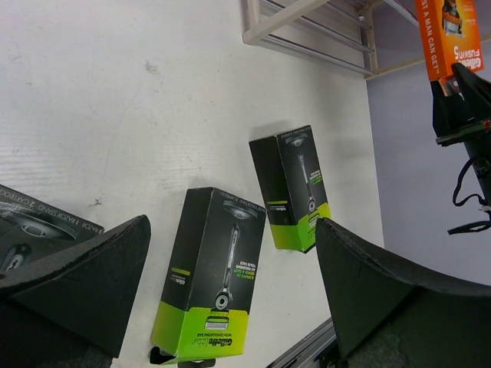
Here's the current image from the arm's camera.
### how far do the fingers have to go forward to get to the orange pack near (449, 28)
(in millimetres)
Along where the gripper points, the separation between its tips and the orange pack near (449, 28) is 328 mm.

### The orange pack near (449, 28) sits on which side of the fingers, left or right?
In the photo, the orange pack near (449, 28) is found to the right of the gripper.

